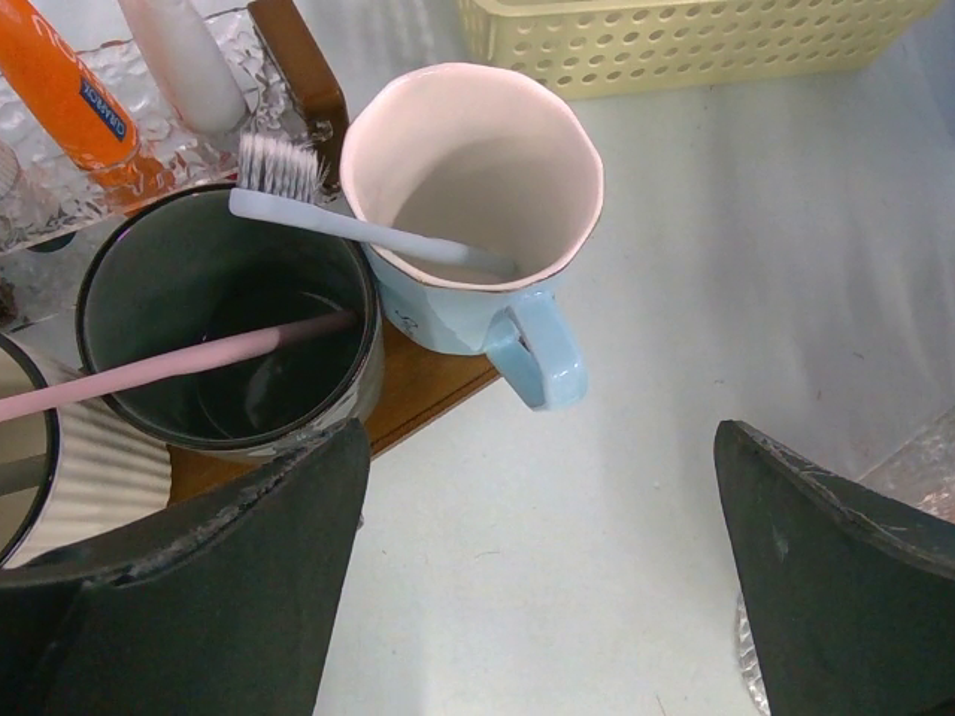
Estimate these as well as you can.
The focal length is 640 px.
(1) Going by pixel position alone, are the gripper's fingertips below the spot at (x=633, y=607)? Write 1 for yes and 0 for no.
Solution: 0
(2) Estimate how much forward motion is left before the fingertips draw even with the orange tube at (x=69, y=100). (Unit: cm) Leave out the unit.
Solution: 13
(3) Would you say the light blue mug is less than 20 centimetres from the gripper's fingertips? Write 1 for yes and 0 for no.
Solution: 1
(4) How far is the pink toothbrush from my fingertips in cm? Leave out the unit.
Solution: 13
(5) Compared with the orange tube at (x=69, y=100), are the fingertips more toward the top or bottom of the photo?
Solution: bottom
